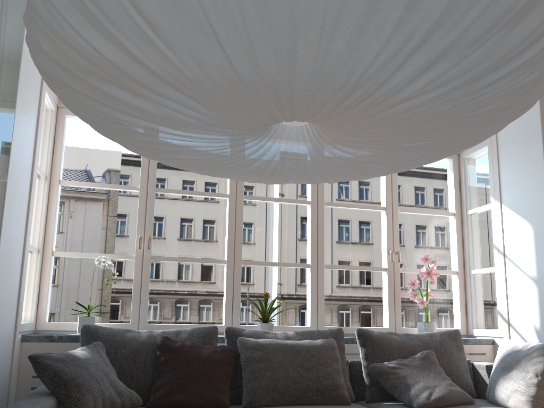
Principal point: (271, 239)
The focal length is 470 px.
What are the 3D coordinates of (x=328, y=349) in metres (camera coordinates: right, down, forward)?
(0.35, 0.69, 2.96)

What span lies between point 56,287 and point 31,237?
32945 mm

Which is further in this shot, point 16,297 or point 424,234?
point 424,234

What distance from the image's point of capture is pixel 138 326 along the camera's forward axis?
11.3 ft

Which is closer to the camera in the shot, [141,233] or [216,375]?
[216,375]

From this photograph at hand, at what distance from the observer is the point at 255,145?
1462 millimetres

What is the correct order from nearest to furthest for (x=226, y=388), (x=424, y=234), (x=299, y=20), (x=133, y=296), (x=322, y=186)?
(x=299, y=20) → (x=226, y=388) → (x=133, y=296) → (x=322, y=186) → (x=424, y=234)

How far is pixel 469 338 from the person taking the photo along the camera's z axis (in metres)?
3.78

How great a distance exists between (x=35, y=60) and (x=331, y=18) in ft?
2.60

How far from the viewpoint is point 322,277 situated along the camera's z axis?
3.83 meters

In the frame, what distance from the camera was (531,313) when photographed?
342cm

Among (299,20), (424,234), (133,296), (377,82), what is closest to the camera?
(299,20)

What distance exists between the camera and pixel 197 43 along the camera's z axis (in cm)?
95

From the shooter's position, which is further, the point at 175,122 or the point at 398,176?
the point at 398,176

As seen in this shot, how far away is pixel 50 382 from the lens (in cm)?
225

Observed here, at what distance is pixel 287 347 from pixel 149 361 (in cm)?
82

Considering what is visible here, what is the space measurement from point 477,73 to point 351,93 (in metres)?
0.28

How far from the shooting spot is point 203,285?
57.9 m

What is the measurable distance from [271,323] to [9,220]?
1831 mm

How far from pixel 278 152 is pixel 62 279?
60926 mm

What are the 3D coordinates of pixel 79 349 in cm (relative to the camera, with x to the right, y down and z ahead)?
(-104, 60, 254)

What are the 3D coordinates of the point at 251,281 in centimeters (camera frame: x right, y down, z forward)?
(-256, 513, 5740)

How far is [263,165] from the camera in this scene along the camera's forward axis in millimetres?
1591
